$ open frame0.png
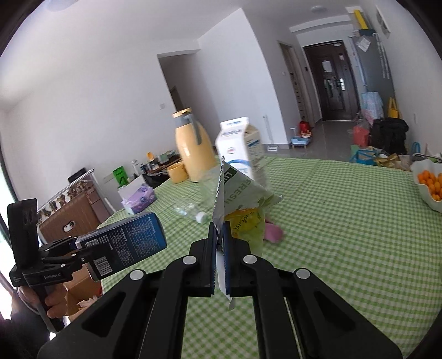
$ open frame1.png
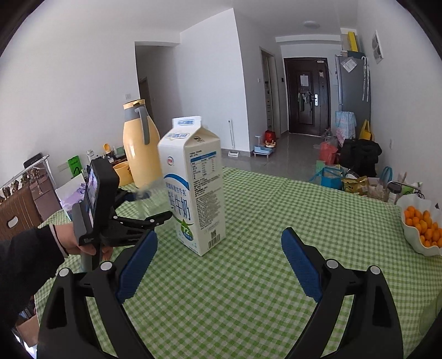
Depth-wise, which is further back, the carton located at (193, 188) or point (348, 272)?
The carton located at (193, 188).
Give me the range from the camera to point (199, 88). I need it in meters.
Roughly 2.91 meters.
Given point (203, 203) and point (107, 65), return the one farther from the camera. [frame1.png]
Point (107, 65).
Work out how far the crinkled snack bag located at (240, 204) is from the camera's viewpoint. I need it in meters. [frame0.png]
Roughly 0.16 meters.
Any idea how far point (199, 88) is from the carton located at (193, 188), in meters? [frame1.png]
Roughly 3.26 meters.
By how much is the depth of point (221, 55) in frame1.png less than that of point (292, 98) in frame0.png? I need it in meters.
0.50 meters.
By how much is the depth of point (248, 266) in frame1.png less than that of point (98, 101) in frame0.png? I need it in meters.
1.67 meters.
